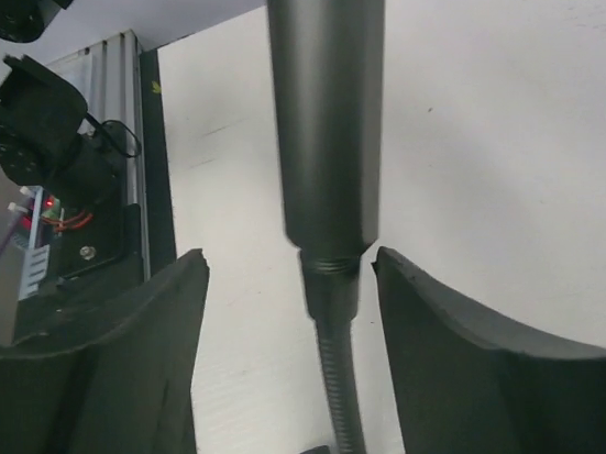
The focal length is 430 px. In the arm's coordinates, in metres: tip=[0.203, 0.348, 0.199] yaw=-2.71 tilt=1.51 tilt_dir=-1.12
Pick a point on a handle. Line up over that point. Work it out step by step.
Handle: pixel (323, 82)
Going straight down, the gripper lands at: (364, 384)
Error right in the picture ≈ 0.023 m (measured in the arm's xy plane; from this camera angle, the point appears left of the landing spot)
Error up in the picture ≈ 0.017 m
Picture right, in the arm's axes = (cos(yaw), sin(yaw)) = (cos(-2.71), sin(-2.71)) = (-0.908, -0.418)
Picture up, in the arm's axes = (-sin(yaw), cos(yaw)) = (0.418, -0.908)
Move = error right · picture right + error up · picture up = 0.023 · (-0.908, -0.418) + 0.017 · (0.418, -0.908) = (-0.014, -0.025) m
Target = tip + move = (0.203, 0.348) + (-0.014, -0.025) = (0.189, 0.323) m
Length of the move = √((-0.014)² + (-0.025)²) = 0.029 m
Lined up already (within 0.02 m)? 0.029 ≥ 0.02, so no
